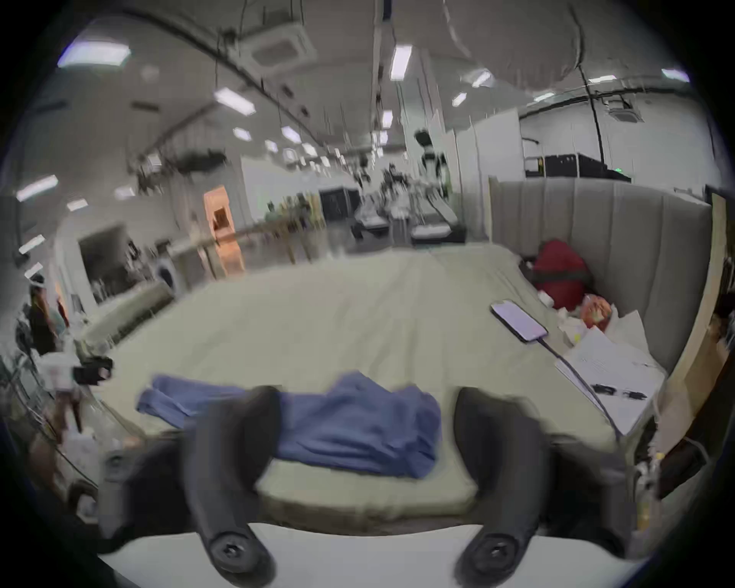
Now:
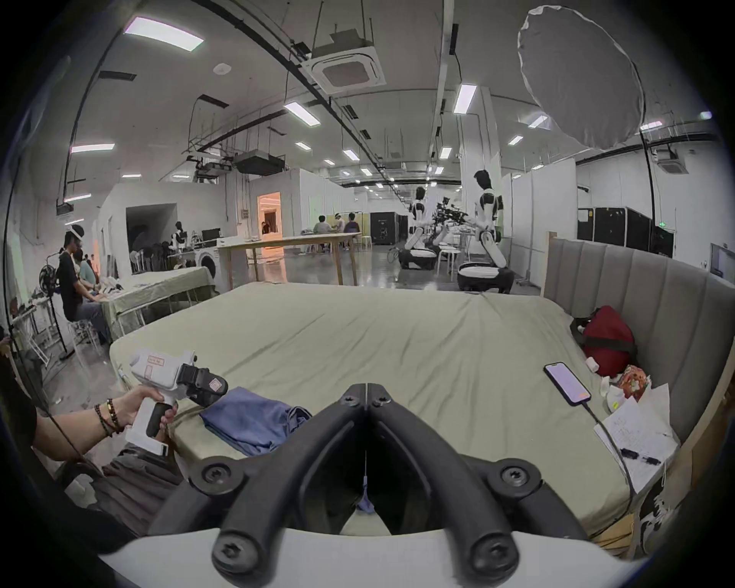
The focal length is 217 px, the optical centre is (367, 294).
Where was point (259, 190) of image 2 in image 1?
[204, 188]
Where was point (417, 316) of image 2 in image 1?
[359, 280]
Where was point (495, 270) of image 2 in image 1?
[447, 227]
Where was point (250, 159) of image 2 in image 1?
[190, 159]
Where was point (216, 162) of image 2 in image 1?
[157, 170]
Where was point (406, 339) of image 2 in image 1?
[345, 304]
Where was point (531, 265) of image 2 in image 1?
[484, 218]
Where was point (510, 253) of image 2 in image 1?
[463, 209]
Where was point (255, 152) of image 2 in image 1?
[194, 151]
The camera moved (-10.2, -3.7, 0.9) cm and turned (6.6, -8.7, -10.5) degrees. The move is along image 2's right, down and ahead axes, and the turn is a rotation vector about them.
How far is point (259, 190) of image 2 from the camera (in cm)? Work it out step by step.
Same point in image 1: (204, 188)
Lens distortion: too large to triangulate
Estimated depth ≈ 698.3 cm
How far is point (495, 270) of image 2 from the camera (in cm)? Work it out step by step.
Same point in image 1: (447, 227)
Lens distortion: too large to triangulate
Estimated depth ≈ 228.0 cm
